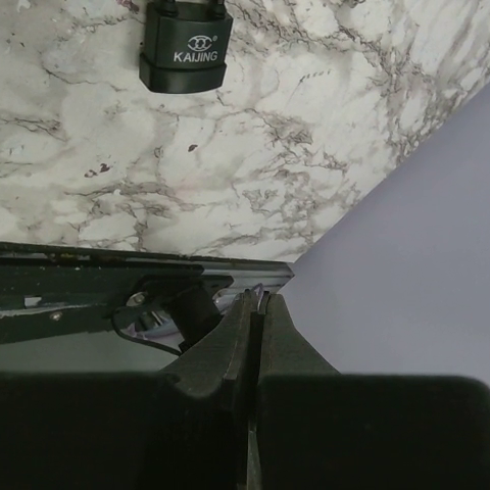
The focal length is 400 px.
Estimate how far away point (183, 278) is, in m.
0.545
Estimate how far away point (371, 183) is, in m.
0.717
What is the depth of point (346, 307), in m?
0.789
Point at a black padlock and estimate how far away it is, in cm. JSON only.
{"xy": [187, 35], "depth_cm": 24.0}
